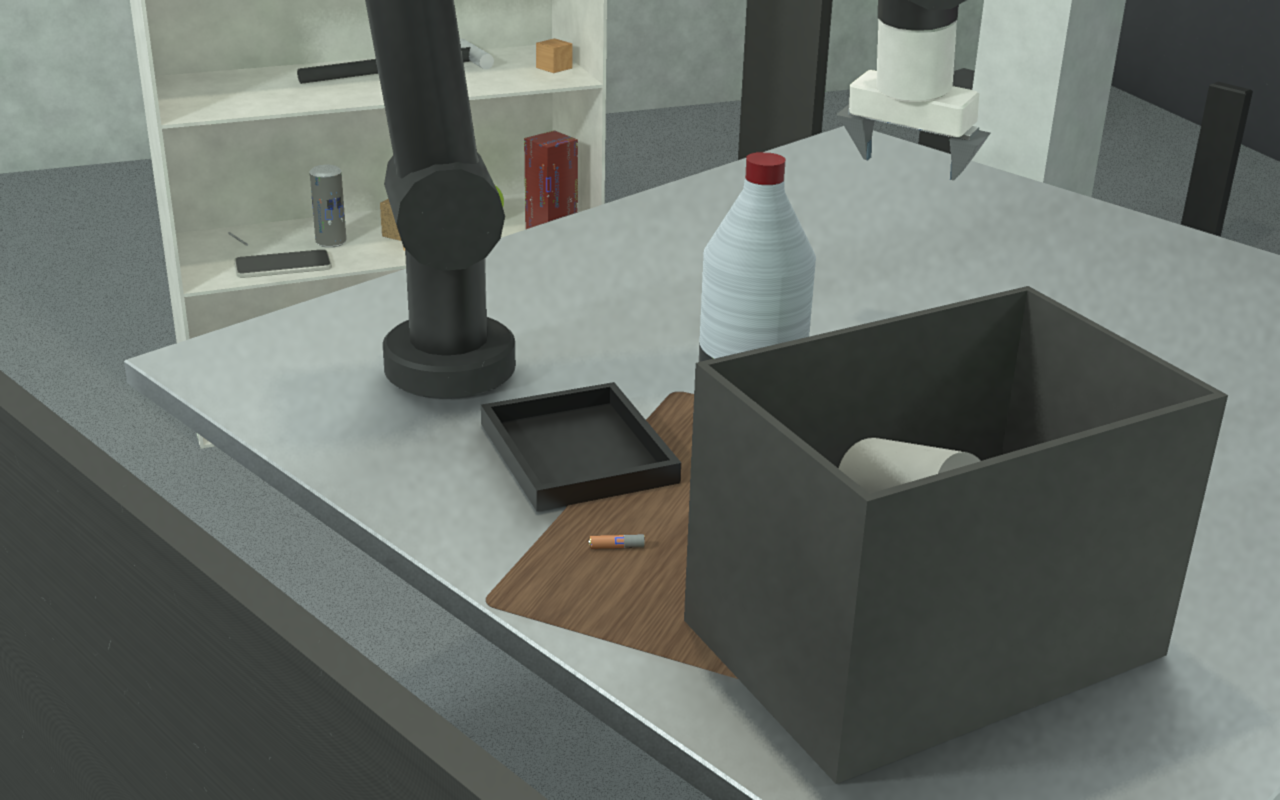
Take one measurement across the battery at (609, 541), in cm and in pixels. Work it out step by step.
Physical size: about 4.5 cm
Edge pixels: (589, 542), (644, 540)
Size in pixels = sqrt((644 - 589)^2 + (542 - 540)^2) = 55 px
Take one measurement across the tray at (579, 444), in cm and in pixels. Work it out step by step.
Physical size: about 14.0 cm
Edge pixels: (503, 459), (654, 430)
Size in pixels = sqrt((654 - 503)^2 + (459 - 430)^2) = 154 px
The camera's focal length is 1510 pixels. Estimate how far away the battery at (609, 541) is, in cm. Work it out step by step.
Distance = focal length * physical size / size in pixels = 1510 * 4.5 / 55 = 123.5 cm
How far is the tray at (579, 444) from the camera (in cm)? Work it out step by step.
Distance = focal length * physical size / size in pixels = 1510 * 14.0 / 154 = 137.3 cm
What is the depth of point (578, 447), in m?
1.370
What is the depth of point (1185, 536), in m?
1.070
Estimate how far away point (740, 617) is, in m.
1.067
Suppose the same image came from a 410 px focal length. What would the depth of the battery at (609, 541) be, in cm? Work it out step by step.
Distance = focal length * physical size / size in pixels = 410 * 4.5 / 55 = 33.5 cm
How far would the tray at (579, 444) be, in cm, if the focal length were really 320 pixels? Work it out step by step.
Distance = focal length * physical size / size in pixels = 320 * 14.0 / 154 = 29.1 cm
